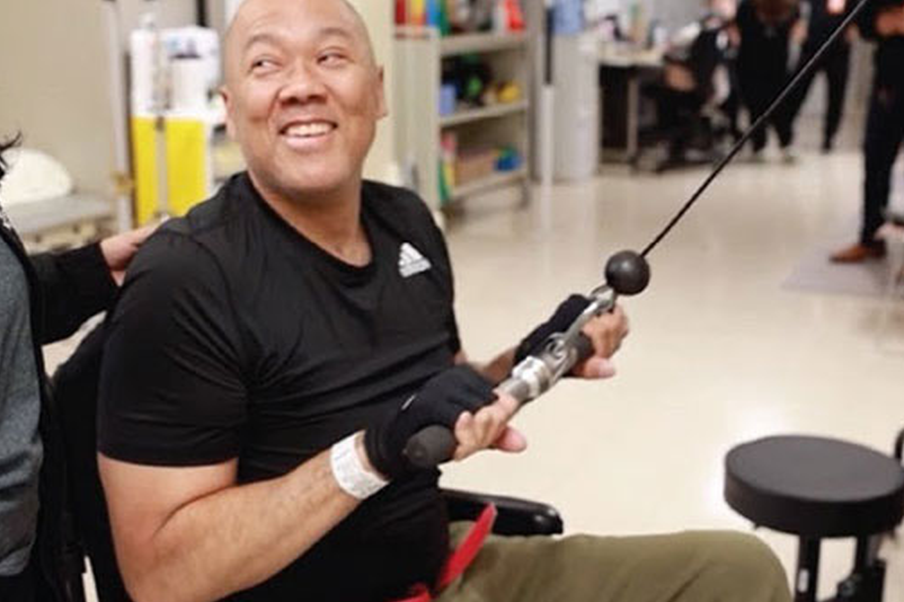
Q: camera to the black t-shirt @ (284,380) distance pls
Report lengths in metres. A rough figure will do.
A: 1.9
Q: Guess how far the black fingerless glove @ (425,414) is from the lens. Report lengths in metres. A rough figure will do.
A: 1.7
